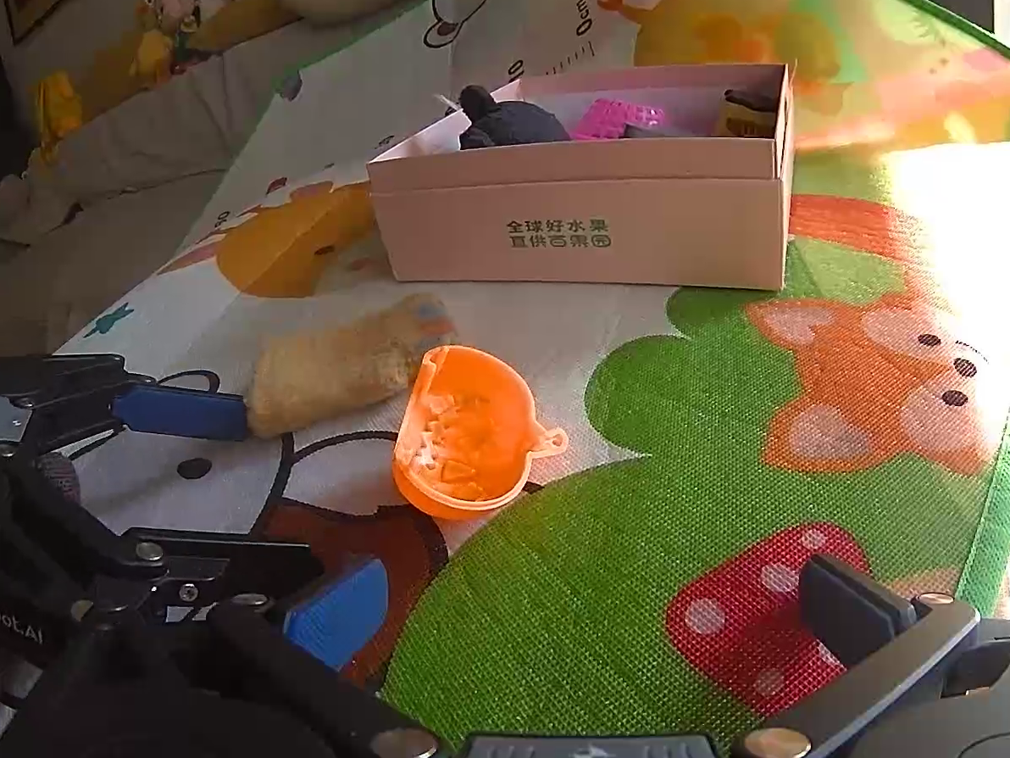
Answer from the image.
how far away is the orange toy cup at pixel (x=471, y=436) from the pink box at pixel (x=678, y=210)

approx. 0.133 meters

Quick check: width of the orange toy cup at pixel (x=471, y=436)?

approx. 0.048 meters

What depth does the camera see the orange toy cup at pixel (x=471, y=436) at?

approx. 0.184 meters

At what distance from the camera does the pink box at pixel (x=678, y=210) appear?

approx. 0.251 meters

